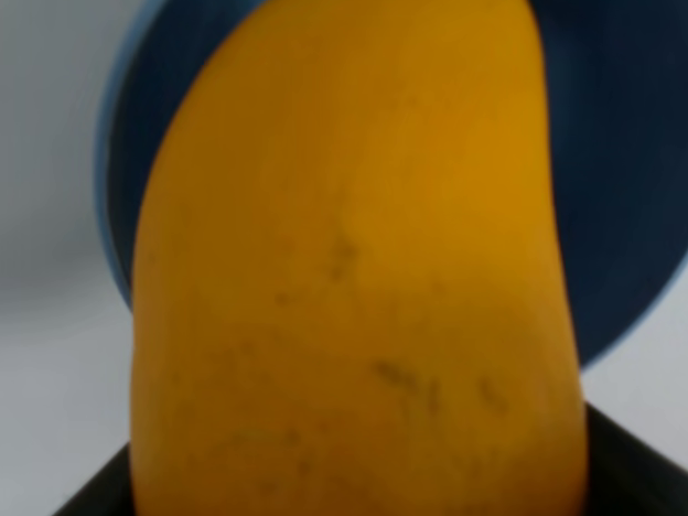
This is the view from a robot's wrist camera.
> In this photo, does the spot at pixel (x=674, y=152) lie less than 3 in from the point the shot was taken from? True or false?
False.
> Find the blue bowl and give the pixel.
(x=622, y=160)
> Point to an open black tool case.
The camera can't see the open black tool case from here.
